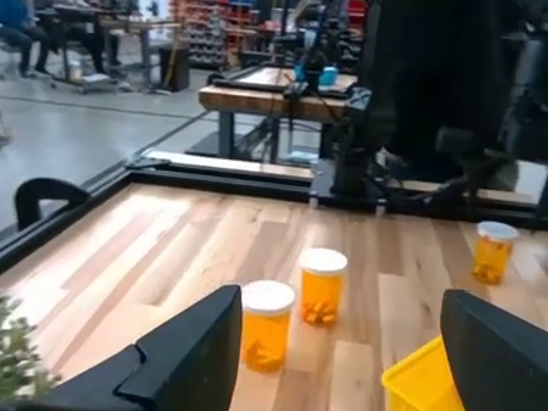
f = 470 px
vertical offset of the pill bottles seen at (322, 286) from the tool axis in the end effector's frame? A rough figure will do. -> down by 15 cm
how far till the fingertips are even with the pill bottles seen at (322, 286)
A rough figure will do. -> 31 cm
